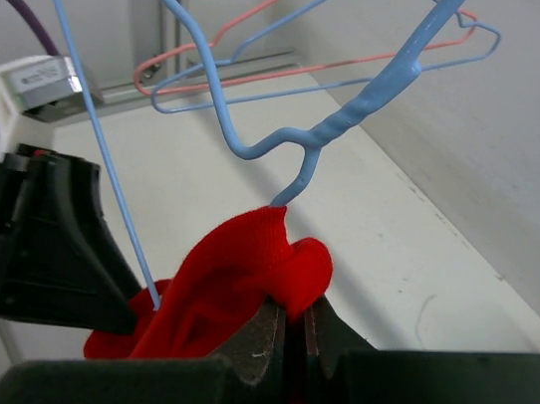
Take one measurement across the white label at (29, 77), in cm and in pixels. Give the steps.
Actual size ≈ 2.8 cm
Edge pixels: (13, 83), (60, 67)
Size in pixels = sqrt((60 - 13)^2 + (83 - 67)^2) = 50 px
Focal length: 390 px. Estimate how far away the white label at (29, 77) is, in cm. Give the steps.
Distance = focal length * actual size / size in pixels = 390 * 2.8 / 50 = 21.8 cm
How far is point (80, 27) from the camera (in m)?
0.644
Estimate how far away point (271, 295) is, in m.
0.123
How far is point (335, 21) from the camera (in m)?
0.794
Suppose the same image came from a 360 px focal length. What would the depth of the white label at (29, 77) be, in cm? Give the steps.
Distance = focal length * actual size / size in pixels = 360 * 2.8 / 50 = 20.2 cm
